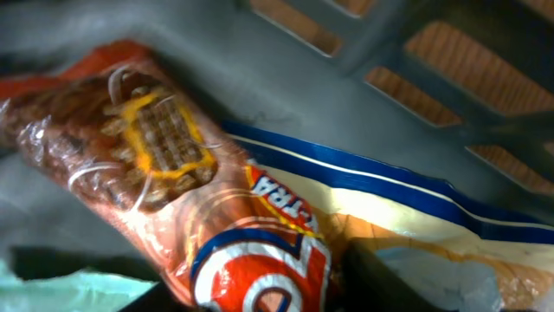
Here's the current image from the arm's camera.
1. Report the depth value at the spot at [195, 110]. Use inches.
Its depth is about 3.0 inches.
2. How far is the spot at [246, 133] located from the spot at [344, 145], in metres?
Roughly 0.032 metres.
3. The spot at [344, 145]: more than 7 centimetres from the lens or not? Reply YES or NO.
YES
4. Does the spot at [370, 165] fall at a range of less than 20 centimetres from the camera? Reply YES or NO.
YES
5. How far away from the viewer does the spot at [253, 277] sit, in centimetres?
Around 6.0 centimetres.
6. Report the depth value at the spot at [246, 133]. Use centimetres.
Depth: 9.2 centimetres.
